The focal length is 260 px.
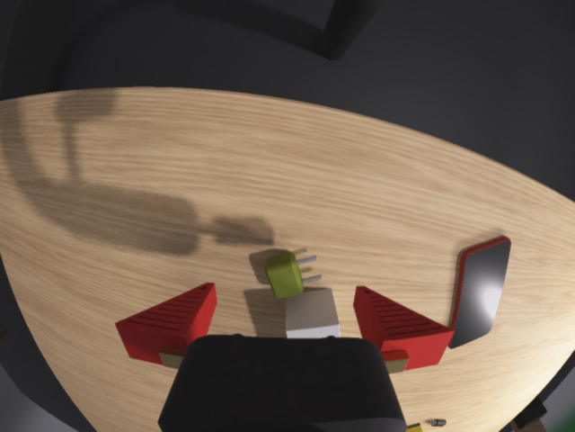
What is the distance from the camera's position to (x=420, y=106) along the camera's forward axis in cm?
77.1

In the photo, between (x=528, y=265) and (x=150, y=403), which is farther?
(x=150, y=403)

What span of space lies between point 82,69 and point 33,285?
3.190ft

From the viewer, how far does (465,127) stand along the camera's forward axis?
2.570ft

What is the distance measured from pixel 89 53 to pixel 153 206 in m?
1.08

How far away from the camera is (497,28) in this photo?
0.62 m

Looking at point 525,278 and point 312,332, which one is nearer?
point 312,332

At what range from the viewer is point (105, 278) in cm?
23.4

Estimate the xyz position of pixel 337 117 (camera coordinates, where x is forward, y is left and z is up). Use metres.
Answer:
(0.181, -0.037, 0.073)

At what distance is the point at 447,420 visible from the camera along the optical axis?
1.142ft

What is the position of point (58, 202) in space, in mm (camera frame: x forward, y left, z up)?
(206, 250, 14)

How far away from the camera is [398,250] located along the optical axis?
215 mm

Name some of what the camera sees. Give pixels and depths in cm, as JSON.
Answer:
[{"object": "plug", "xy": [287, 274], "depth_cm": 19.9}, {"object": "phone", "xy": [479, 290], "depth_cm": 22.2}]

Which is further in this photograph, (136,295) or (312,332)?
(136,295)

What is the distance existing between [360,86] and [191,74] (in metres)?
0.57

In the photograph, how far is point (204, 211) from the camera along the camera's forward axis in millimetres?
206

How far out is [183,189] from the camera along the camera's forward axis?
0.657 ft

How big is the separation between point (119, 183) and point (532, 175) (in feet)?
4.79
